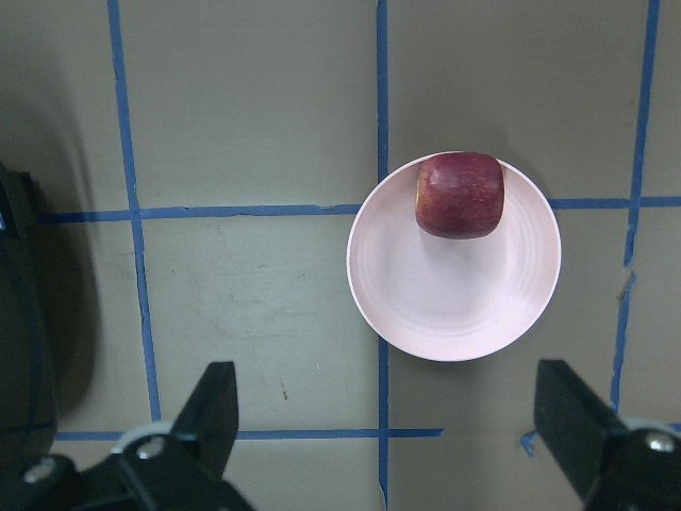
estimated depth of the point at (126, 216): 48.2cm
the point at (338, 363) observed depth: 51.1cm
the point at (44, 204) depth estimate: 48.0cm
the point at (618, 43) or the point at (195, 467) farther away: the point at (618, 43)
